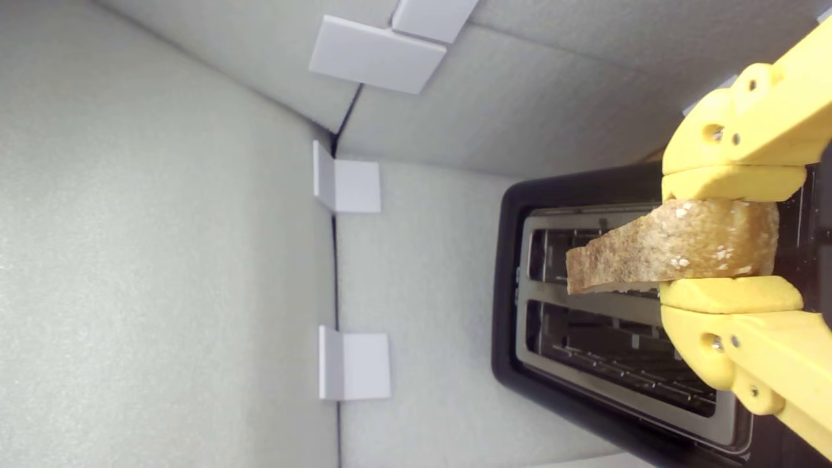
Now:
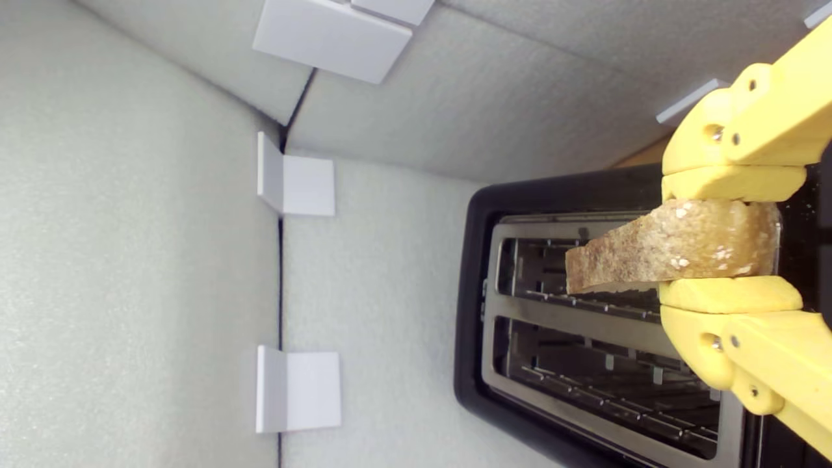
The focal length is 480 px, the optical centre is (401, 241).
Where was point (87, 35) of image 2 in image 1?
[175, 67]
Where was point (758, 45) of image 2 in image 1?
[773, 42]
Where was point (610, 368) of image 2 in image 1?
[635, 346]
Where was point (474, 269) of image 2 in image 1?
[507, 258]
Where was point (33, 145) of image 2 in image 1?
[141, 162]
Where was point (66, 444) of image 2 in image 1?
[177, 398]
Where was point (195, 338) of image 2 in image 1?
[270, 317]
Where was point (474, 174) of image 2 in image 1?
[509, 170]
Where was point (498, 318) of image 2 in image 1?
[530, 302]
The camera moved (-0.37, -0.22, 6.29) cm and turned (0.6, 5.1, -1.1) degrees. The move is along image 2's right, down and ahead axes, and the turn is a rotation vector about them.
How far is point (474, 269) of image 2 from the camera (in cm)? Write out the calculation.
In image 1: (507, 258)
Lens distortion: small
Without the rotation = (507, 258) rotated by (-0.6, -5.1, 1.1) degrees = (463, 264)
Disparity in x = 463 − 474 = -11 px
Pixels from centre = 463 − 401 = 62 px
Depth = (focal length × move right − pixels from centre × move ahead) ÷ disparity = (480 × (-0.37) − 62 × 6.29) ÷ (-11) = (-177.6 − 389.98) ÷ (-11) = -567.58 ÷ (-11) = 51.6 cm
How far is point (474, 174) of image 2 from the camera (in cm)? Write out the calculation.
In image 1: (509, 170)
Lens distortion: small
Without the rotation = (509, 170) rotated by (-0.6, -5.1, 1.1) degrees = (466, 178)
Disparity in x = 466 − 474 = -8 px, too small to triangulate
Estimated depth ≈ 70.2 cm
